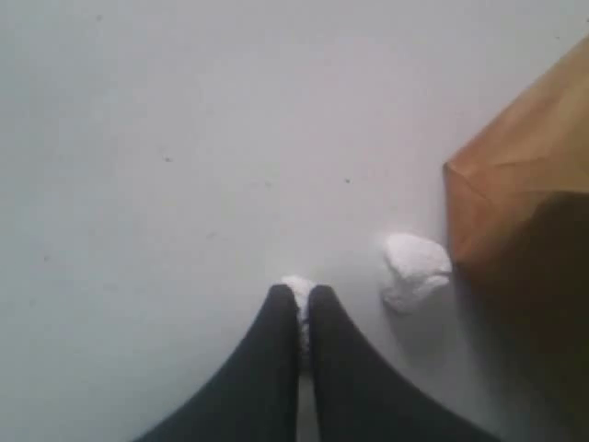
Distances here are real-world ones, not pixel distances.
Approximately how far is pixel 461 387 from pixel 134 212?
122 mm

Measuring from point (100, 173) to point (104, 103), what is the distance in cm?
2.0

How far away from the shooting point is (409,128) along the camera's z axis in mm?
149

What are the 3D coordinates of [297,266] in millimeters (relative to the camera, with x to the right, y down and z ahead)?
(1, 21, 142)

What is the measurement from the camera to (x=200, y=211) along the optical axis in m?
0.14

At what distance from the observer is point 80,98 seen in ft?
0.42

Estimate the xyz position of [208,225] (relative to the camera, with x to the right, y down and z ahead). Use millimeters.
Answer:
(-26, 7, 136)

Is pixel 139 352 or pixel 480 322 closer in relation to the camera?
pixel 139 352

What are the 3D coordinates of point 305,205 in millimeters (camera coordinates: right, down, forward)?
(4, 1, 142)

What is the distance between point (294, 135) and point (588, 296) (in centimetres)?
8.7

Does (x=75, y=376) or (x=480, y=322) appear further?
(x=480, y=322)

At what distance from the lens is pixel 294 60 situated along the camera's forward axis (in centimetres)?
14.0

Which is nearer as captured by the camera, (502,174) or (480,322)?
(502,174)

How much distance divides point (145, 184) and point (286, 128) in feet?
0.15

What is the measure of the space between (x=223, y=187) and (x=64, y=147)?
0.146 feet

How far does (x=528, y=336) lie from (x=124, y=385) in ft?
0.40

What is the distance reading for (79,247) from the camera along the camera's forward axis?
0.13 m

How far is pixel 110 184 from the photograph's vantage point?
0.13 meters

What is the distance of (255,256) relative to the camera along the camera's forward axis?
13.9 cm

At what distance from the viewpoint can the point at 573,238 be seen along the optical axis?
0.11 meters

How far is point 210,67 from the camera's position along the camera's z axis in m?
0.13
